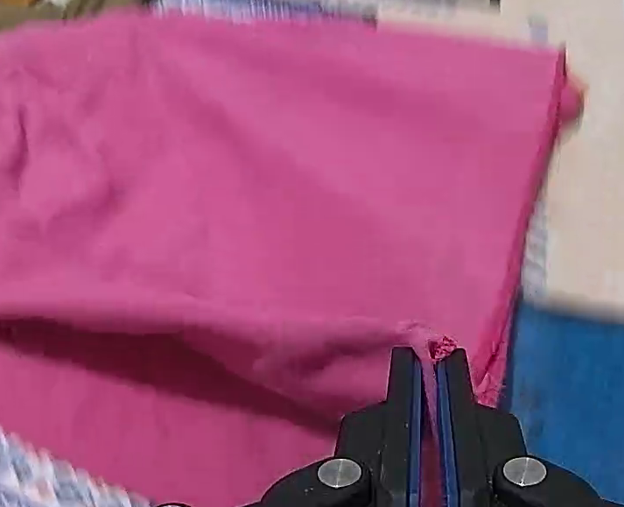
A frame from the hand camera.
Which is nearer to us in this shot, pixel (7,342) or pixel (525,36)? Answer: pixel (7,342)
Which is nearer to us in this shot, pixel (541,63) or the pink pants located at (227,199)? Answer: pink pants located at (227,199)
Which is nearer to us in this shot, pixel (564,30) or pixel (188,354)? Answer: pixel (188,354)
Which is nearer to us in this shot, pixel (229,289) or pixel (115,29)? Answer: pixel (229,289)
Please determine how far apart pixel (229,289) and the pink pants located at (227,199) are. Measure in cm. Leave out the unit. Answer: 4.2
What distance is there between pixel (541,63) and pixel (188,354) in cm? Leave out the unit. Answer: 22.3
